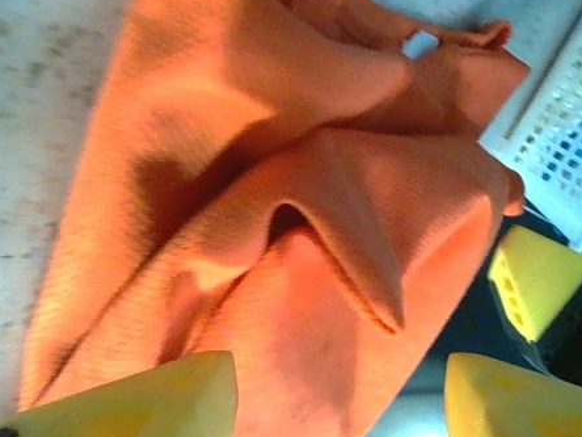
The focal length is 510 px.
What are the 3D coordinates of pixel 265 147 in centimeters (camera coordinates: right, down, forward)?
(-0.5, -1.6, 11.2)

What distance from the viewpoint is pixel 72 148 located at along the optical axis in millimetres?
98

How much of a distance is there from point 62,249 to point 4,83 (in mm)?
36

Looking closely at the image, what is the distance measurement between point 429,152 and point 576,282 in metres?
0.175

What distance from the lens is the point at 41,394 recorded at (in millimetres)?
120

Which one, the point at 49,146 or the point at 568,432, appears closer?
the point at 568,432

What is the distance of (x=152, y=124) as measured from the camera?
0.093 m

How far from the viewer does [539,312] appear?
0.263m

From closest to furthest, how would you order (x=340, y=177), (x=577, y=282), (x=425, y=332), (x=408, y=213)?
1. (x=340, y=177)
2. (x=408, y=213)
3. (x=425, y=332)
4. (x=577, y=282)

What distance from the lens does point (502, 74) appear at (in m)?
0.223

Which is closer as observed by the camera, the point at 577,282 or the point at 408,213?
the point at 408,213

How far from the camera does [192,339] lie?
0.393 ft

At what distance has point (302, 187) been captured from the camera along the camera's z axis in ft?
0.342

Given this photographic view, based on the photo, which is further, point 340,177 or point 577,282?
point 577,282

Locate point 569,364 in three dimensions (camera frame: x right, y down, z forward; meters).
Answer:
(0.150, 0.078, 0.266)

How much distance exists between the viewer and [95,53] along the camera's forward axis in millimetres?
89

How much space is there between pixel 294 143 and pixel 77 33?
0.049 metres

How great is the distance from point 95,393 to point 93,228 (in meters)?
0.035

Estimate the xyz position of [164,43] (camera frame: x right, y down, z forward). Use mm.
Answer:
(-21, -29, 84)

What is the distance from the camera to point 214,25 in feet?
0.268

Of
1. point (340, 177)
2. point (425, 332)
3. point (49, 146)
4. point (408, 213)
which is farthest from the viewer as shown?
point (425, 332)

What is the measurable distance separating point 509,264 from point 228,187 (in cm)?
19.7

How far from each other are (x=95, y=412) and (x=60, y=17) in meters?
0.059
